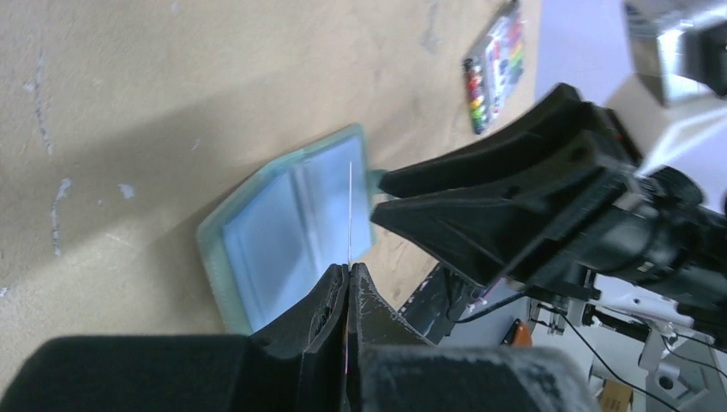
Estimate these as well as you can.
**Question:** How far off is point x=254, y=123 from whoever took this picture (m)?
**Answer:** roughly 0.200 meters

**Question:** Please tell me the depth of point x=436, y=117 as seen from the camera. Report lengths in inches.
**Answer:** roughly 14.3 inches

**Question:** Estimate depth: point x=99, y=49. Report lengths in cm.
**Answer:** roughly 13.9 centimeters

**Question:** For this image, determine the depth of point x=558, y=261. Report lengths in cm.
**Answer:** roughly 19.1 centimeters

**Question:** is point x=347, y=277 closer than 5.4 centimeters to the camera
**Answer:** no

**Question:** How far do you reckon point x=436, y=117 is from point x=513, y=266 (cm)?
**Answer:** roughly 20.4 centimeters

